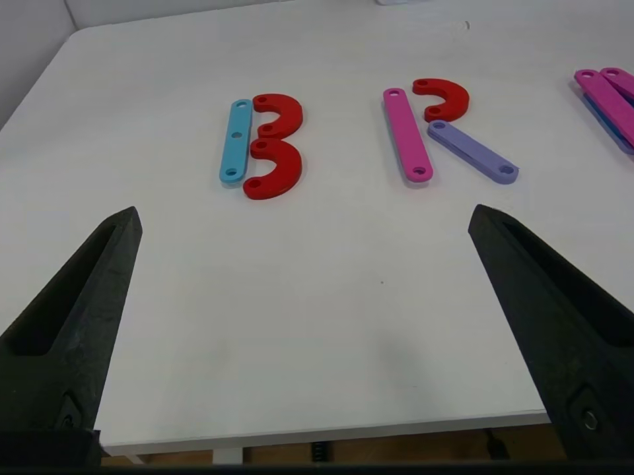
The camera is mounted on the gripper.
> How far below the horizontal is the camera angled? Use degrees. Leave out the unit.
49
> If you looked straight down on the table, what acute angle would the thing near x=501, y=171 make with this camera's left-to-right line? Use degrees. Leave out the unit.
58
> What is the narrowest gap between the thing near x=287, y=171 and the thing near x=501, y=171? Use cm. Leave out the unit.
10
